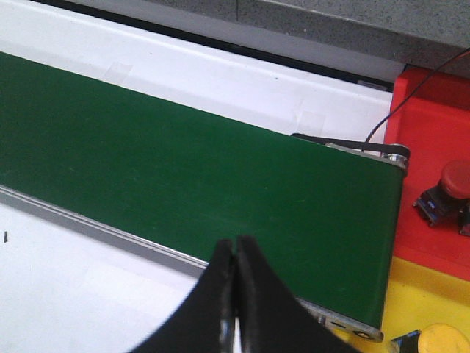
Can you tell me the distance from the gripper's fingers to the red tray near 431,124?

423 mm

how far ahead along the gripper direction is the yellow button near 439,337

105 mm

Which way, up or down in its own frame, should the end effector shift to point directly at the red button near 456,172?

down

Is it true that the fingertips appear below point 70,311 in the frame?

no

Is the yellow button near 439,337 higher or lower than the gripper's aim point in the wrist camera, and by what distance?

135 mm down

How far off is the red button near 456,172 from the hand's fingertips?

296 mm

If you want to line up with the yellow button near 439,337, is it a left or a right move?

right

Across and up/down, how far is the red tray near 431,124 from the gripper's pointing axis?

241 mm right, 37 mm down

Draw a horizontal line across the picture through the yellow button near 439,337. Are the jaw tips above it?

yes

